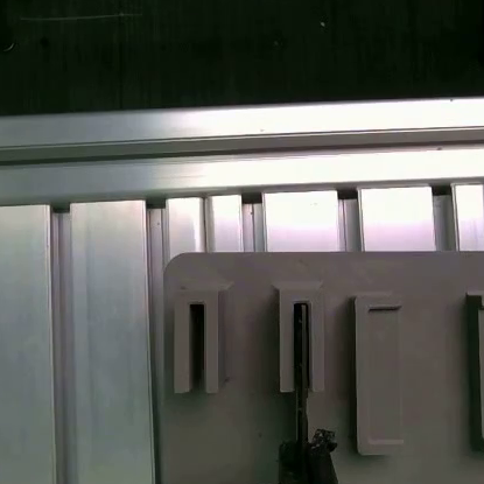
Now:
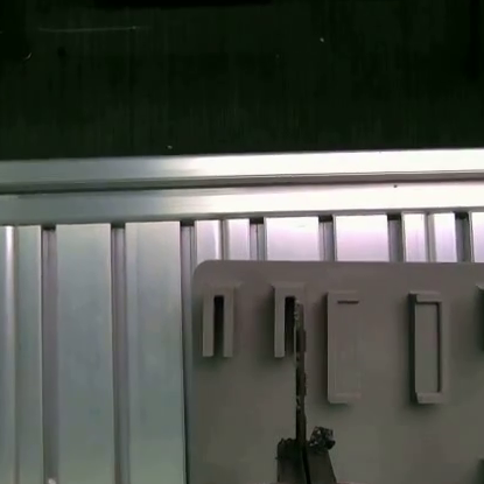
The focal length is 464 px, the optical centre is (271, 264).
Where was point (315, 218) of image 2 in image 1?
[333, 193]
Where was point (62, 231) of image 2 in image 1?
out of view
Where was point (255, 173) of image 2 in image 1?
[249, 132]
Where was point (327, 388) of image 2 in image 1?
[356, 433]
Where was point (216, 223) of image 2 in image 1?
[196, 202]
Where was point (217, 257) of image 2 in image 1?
[198, 249]
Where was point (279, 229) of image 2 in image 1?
[283, 209]
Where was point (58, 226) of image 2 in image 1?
out of view
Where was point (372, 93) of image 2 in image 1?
[378, 80]
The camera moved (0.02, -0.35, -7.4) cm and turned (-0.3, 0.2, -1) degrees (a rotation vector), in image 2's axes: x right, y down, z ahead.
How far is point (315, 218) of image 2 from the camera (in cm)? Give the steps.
In image 1: (333, 193)
Lens distortion: small
Without the rotation = (333, 193) rotated by (0.3, -0.2, 1) degrees = (333, 192)
Shift in y = 192 − 218 = -26 px
Pixels from centre = 192 − 264 = -72 px
Depth = (focal length × move down − pixels from centre × move ahead) / shift = (464 × (-0.35) − (-72) × (-7.4)) / (-26) = (-162.4 − 532.8) / (-26) = -695.2 / (-26) = 26.7 cm
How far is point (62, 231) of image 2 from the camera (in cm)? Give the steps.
In image 1: out of view, so can't triangulate
Depth by eye ≈ 26.1 cm
